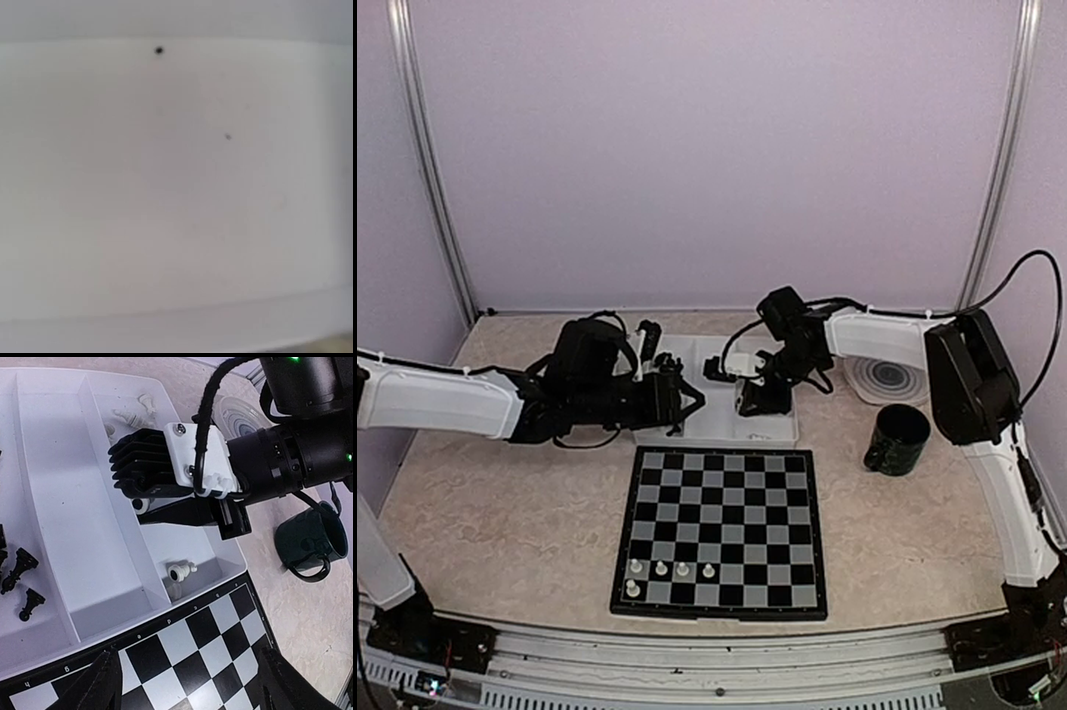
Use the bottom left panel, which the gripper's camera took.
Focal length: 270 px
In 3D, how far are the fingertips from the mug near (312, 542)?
Around 11.6in.
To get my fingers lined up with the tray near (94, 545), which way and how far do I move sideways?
3.1in to the left.
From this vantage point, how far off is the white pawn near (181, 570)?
Around 9.9in.
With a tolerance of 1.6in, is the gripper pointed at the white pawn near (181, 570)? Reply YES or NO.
NO.
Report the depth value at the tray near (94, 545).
Around 8.7in.
